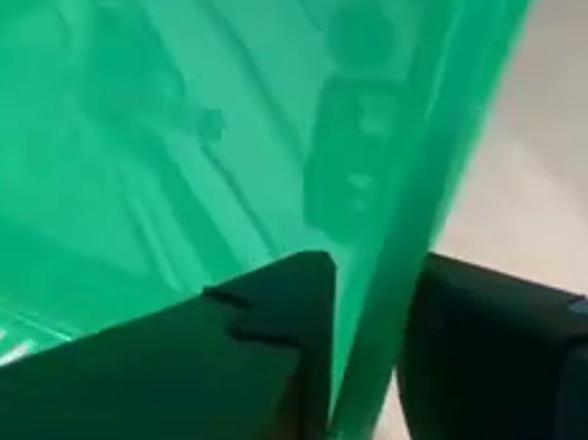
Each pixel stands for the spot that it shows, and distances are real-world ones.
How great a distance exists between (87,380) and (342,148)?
0.138 metres

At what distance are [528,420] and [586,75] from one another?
133 millimetres

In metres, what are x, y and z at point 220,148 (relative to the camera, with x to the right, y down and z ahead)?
(-0.017, -0.017, 0.193)

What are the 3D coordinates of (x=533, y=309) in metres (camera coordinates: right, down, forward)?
(0.021, 0.008, 0.072)

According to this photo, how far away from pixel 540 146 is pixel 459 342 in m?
0.127

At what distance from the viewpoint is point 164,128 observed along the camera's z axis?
0.642 feet

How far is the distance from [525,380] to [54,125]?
0.159m

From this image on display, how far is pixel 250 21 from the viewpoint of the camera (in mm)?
180

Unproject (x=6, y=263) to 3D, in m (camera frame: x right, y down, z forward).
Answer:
(-0.077, 0.011, 0.220)

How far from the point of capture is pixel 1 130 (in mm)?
207

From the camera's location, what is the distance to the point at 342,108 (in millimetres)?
182

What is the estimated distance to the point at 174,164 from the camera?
198 mm

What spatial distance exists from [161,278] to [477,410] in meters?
0.137

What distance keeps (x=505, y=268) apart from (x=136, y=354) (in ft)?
0.571

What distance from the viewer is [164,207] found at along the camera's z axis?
20.2 centimetres

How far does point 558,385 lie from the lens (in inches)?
2.54

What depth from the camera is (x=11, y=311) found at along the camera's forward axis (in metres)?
0.219

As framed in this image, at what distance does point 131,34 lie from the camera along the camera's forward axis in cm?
19.0
